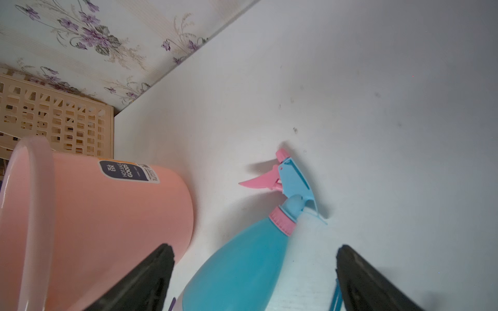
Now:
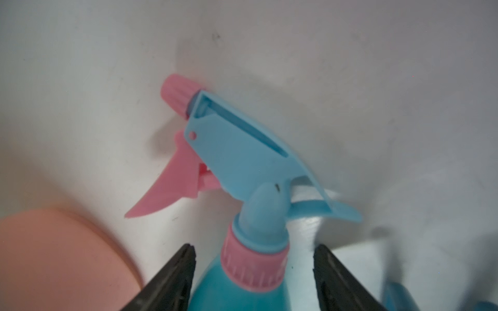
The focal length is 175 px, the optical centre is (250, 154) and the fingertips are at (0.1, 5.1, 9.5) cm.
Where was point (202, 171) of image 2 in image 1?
[276, 182]
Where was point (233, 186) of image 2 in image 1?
[287, 191]
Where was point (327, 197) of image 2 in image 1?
[317, 214]
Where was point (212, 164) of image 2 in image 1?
[283, 181]
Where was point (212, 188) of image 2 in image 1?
[278, 189]
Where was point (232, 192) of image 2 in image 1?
[285, 193]
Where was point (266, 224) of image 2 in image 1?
[292, 210]
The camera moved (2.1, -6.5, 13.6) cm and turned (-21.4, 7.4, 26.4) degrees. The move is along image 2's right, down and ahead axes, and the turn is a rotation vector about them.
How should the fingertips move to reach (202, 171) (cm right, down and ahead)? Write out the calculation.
In image 1: (276, 182)
Lens distortion: small
Corrected for the turn = (276, 182) rotated by (21.4, -7.4, -26.4) degrees = (249, 109)
Shift in y = 109 − 171 = -62 px
Pixels from centre = 109 − 154 = -45 px
Depth = (focal length × move down − pixels from centre × move ahead) ÷ shift = (175 × (-6.5) − (-45) × 13.6) ÷ (-62) = (-1137.5 − (-612)) ÷ (-62) = -525.5 ÷ (-62) = 8.5 cm
Right of the camera = (x − centre x) × depth ÷ focal length = (202 − 250) × 8.5 ÷ 175 = -2.3 cm
Down from the camera = (y − centre y) × depth ÷ focal length = (171 − 154) × 8.5 ÷ 175 = 0.8 cm
Offset = (right, down, depth) − fingertips = (-2.3, 0.8, 8.5) − (0.1, 5.1, 9.5) = (-2.4, -4.3, -1.0) cm
Between the fingers? no
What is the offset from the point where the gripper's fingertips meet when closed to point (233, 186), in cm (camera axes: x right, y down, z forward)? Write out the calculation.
In image 1: (287, 191)
Lens distortion: small
Corrected for the turn = (287, 191) rotated by (21.4, -7.4, -26.4) degrees = (262, 112)
Shift in y = 112 − 186 = -74 px
Pixels from centre = 112 − 154 = -42 px
Depth = (focal length × move down − pixels from centre × move ahead) ÷ shift = (175 × (-6.5) − (-42) × 13.6) ÷ (-74) = (-1137.5 − (-571.2)) ÷ (-74) = -566.3 ÷ (-74) = 7.7 cm
Right of the camera = (x − centre x) × depth ÷ focal length = (233 − 250) × 7.7 ÷ 175 = -0.7 cm
Down from the camera = (y − centre y) × depth ÷ focal length = (186 − 154) × 7.7 ÷ 175 = 1.4 cm
Offset = (right, down, depth) − fingertips = (-0.7, 1.4, 7.7) − (0.1, 5.1, 9.5) = (-0.8, -3.7, -1.8) cm
Between the fingers? no
